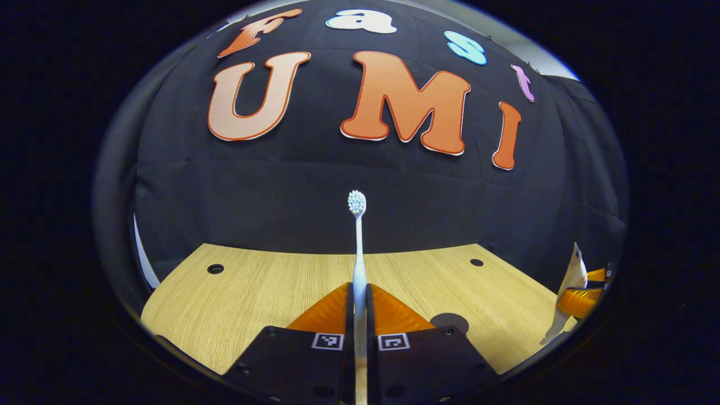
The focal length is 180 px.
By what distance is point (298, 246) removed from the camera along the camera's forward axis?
0.541 metres

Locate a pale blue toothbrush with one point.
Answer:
(359, 235)

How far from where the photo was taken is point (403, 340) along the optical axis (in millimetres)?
59

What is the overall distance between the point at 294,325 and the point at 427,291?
0.449 m

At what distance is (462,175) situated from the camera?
0.510m

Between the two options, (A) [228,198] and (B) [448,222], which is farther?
(B) [448,222]

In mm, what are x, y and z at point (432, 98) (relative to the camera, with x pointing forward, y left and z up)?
(390, -206, 343)

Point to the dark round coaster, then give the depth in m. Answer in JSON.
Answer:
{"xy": [449, 321], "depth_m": 0.298}

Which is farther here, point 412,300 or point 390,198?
point 390,198

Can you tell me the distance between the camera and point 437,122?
0.424 meters

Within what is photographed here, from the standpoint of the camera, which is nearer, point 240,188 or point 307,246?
point 240,188

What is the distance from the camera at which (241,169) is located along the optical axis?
414 millimetres

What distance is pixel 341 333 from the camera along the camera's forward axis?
0.069m

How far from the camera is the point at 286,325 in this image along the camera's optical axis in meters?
0.267

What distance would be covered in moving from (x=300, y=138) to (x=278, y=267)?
412 mm

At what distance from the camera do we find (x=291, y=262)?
50.0 centimetres

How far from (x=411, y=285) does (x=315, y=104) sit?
1.964 feet

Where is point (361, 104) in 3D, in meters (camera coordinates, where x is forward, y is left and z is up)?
(0.385, -0.006, 0.288)

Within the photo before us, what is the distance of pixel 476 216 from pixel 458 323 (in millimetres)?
462
